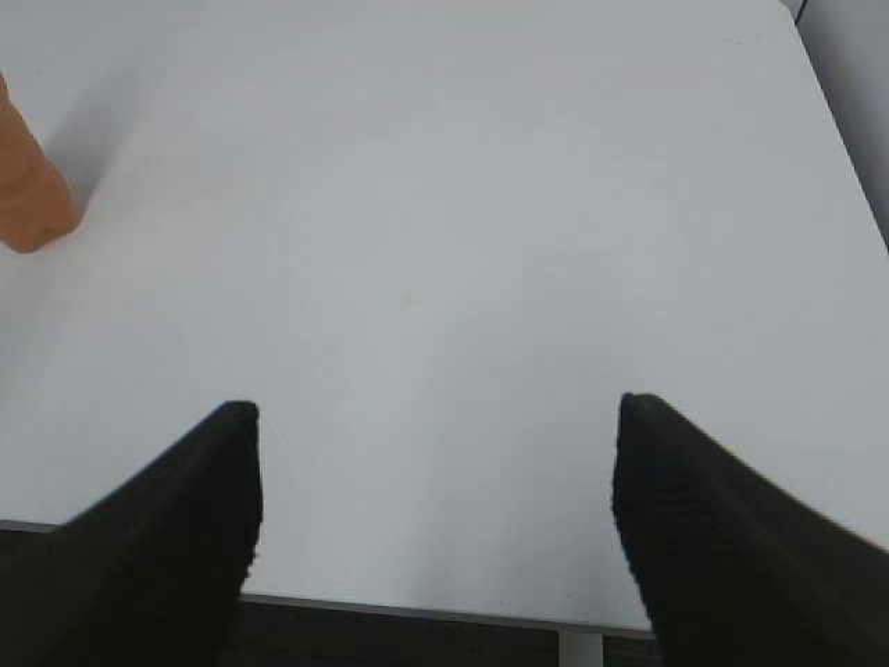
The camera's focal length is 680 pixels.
Input: Looking at the gripper, is the bottle at (38, 211) off to its left or its right?
Output: left
Input: Please tell me the depth of the bottle at (38, 211) as seen from the camera. Give it in centimetres.
Output: 40.4
